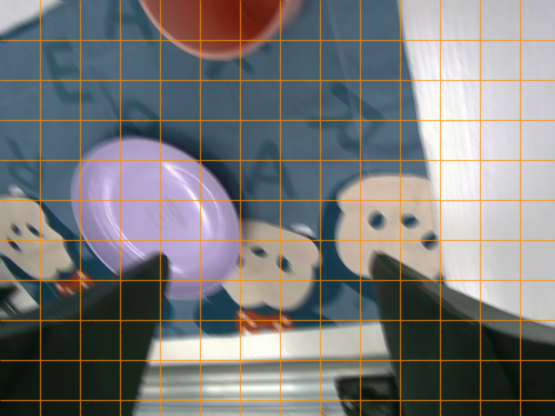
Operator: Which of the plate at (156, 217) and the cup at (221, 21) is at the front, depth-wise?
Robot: the cup
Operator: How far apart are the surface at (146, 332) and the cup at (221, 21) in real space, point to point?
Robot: approx. 21.9cm
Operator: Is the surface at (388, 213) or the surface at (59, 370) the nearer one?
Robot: the surface at (59, 370)
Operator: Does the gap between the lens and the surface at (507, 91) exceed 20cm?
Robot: yes
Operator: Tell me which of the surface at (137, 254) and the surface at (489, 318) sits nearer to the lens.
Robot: the surface at (489, 318)
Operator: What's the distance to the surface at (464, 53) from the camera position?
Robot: approx. 26.2cm
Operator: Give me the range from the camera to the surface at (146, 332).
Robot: approx. 12.3cm
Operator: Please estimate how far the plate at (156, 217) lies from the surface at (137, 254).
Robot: approx. 6.5cm
